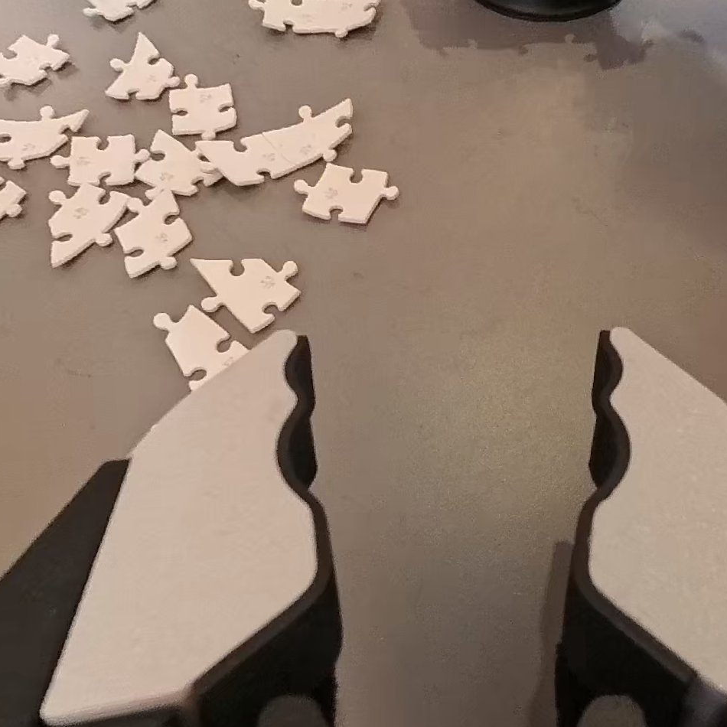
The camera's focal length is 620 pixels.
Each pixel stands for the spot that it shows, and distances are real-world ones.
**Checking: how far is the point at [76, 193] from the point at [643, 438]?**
0.260 meters.

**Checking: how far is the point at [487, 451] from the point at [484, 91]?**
0.172 meters.

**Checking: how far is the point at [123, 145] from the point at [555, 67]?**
0.193 meters.

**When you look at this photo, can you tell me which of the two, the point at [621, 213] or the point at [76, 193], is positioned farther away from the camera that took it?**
The point at [76, 193].

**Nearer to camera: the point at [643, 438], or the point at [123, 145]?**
The point at [643, 438].

